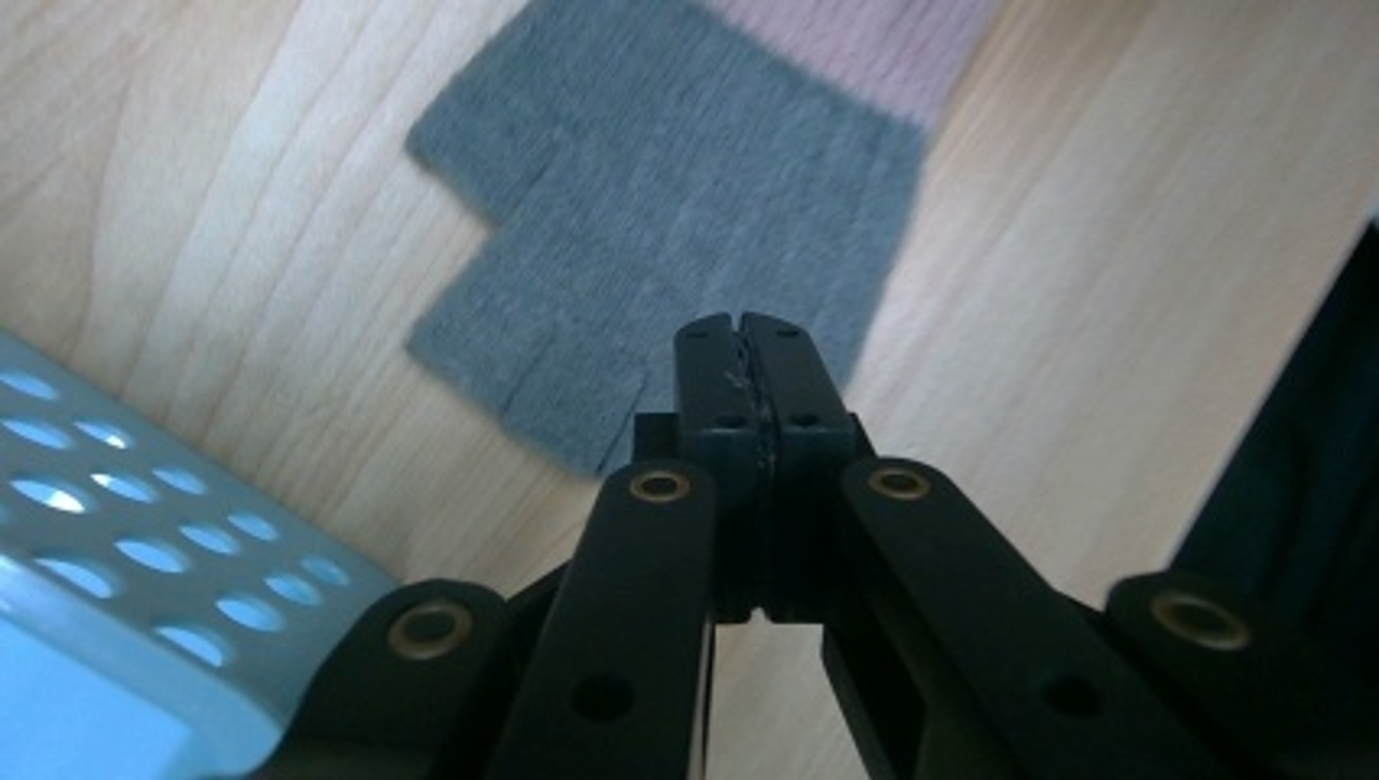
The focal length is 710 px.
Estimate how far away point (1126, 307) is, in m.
0.177
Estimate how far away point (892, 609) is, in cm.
6.3
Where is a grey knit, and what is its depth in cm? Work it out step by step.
Position in the image: (717, 203)
Endpoints: (424, 120), (853, 358)
Size in pixels = √((853 − 424)² + (358 − 120)²) = 491 px
Actual size ≈ 11.0 cm
Depth = focal length × actual size / size in pixels = 710 × 11.0 / 491 = 15.9 cm
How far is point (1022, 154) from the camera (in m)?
0.174
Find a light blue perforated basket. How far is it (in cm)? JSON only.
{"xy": [183, 599], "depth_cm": 8.7}
